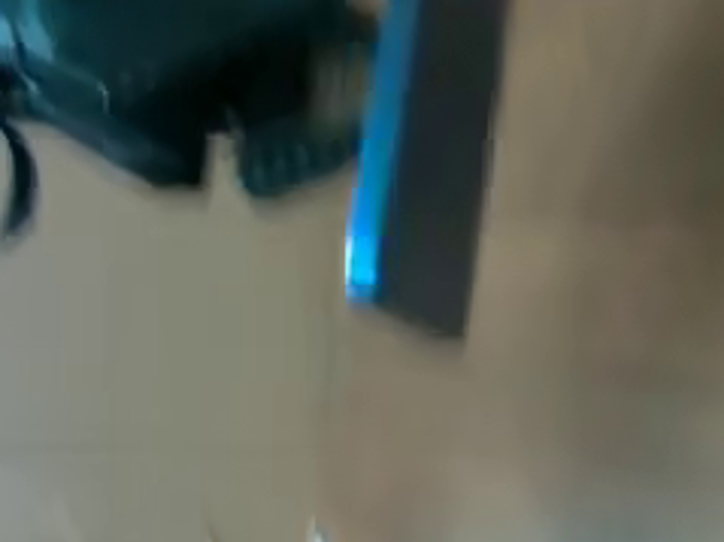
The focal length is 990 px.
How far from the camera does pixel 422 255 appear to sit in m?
0.213

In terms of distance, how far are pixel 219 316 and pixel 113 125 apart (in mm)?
756

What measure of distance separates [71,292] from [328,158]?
0.723m

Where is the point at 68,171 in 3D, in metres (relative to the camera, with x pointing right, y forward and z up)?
(-0.251, 0.952, 0.086)

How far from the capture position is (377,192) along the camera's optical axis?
199 millimetres

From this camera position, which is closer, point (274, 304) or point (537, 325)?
point (537, 325)

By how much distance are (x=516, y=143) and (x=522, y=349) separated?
0.136 meters

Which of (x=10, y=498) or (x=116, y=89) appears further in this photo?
(x=10, y=498)

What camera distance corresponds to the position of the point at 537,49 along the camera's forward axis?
24.67 inches

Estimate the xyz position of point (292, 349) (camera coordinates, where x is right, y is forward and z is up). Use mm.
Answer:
(-65, 1025, -80)

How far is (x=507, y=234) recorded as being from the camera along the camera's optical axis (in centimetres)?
65.4

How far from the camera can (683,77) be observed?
476mm

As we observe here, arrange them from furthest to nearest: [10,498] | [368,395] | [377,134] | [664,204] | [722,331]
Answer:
[10,498]
[368,395]
[664,204]
[722,331]
[377,134]

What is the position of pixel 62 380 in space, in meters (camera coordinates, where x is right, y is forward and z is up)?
(-0.266, 0.974, -0.102)

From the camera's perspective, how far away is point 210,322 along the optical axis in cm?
100.1

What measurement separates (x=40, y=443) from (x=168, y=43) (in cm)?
82.9

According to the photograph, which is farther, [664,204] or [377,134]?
[664,204]

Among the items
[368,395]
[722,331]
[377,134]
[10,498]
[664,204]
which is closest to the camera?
[377,134]

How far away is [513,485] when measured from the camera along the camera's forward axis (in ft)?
2.046

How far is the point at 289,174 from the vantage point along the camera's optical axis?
28.9 centimetres

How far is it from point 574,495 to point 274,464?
534mm

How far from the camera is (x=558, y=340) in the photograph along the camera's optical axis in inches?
22.74

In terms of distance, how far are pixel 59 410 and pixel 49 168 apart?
0.220 meters
